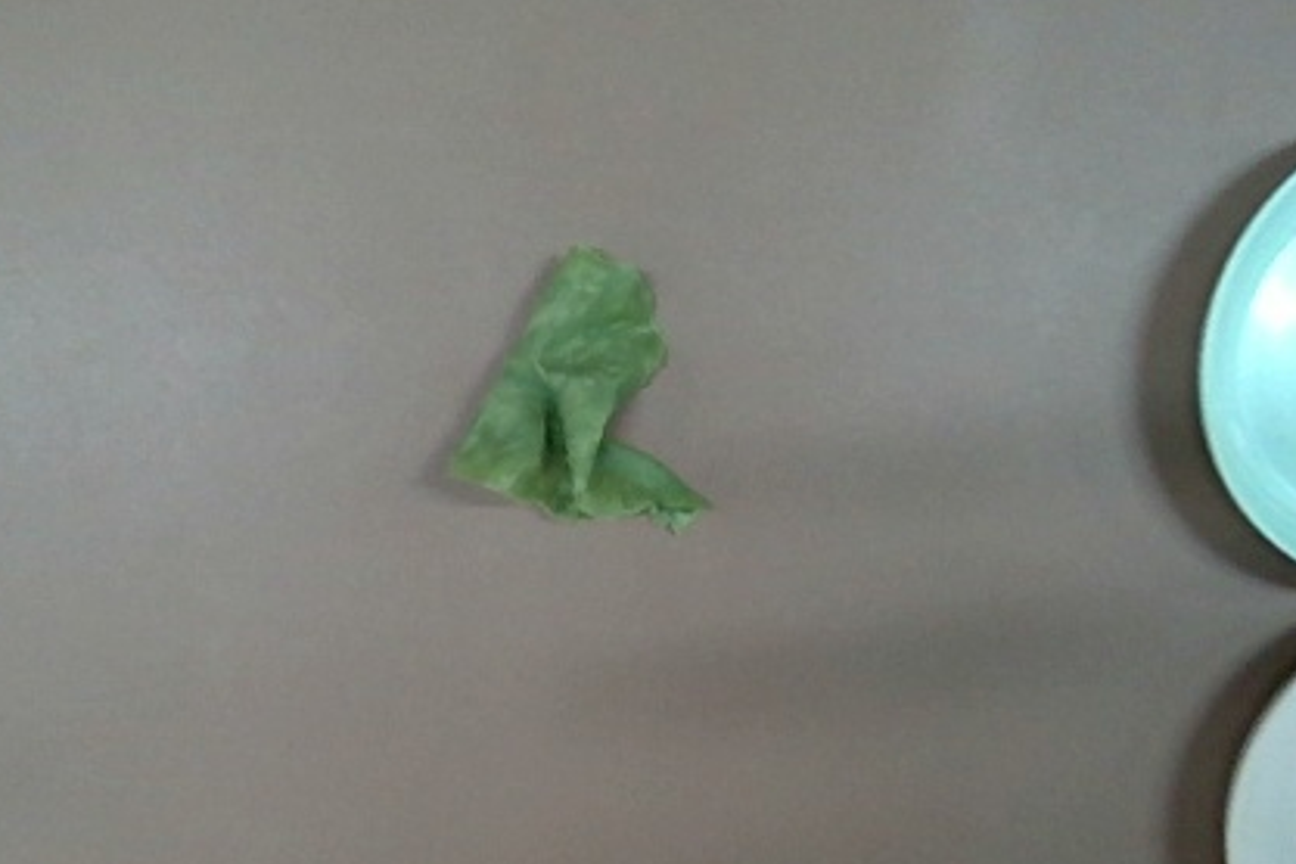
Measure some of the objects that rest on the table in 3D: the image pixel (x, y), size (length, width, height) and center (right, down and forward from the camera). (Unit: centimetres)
green lettuce leaf: [592, 340]; [10.3, 9.9, 3.0]; [-1.3, -0.9, 50.5] cm

